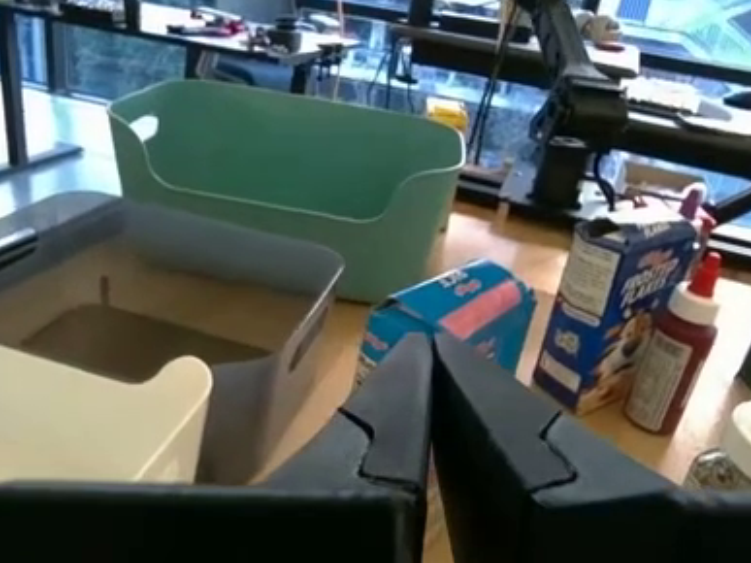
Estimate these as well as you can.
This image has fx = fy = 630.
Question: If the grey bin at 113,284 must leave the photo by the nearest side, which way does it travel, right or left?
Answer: left

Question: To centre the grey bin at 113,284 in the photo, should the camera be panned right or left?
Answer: left

